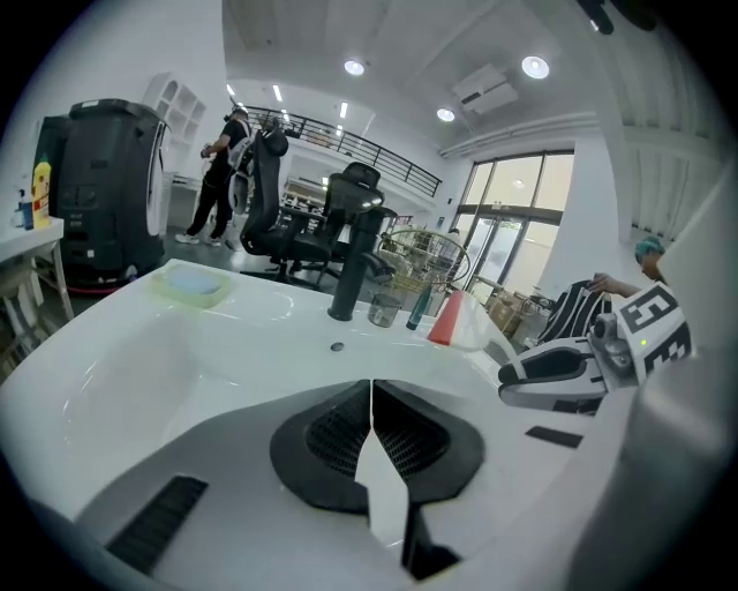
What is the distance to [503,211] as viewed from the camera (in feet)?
11.538

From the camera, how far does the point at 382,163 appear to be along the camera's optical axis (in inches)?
184.83

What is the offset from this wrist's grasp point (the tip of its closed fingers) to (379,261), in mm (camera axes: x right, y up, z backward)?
(4, 96, -106)

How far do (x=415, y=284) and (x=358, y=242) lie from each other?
2.888 feet

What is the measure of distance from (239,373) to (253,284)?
152 mm

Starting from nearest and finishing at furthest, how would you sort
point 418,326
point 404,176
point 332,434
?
point 332,434 → point 418,326 → point 404,176

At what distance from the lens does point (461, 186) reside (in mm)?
4725

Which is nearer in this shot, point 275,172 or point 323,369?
point 323,369

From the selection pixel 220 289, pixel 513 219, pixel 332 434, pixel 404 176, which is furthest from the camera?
pixel 404 176

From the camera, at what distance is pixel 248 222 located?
80.9 centimetres

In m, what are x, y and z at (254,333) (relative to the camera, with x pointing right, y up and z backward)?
(-0.160, -0.052, -0.213)

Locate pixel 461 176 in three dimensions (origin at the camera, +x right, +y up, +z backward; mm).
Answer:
(3016, 3932, -4685)

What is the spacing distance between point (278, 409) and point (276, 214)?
3.857 feet

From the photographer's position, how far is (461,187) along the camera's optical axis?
15.497 ft

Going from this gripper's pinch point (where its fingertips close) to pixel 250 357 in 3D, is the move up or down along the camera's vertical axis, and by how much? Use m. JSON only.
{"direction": "down", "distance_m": 0.037}

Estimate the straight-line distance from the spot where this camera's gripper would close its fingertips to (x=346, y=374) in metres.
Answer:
0.196

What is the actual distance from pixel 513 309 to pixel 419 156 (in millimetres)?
5485

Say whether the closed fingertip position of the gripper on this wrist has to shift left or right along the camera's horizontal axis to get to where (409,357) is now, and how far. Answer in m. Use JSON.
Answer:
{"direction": "right", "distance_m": 0.068}

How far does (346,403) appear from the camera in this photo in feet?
0.261

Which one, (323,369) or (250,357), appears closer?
(250,357)

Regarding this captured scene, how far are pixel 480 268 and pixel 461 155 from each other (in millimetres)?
4047

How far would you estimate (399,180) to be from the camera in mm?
4985

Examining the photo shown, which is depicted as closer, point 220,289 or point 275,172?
point 220,289

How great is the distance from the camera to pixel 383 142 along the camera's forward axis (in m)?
4.371

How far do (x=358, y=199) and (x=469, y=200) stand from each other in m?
5.078

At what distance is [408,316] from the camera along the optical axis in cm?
40.2

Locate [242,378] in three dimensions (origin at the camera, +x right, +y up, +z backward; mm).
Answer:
(-194, -126, -216)
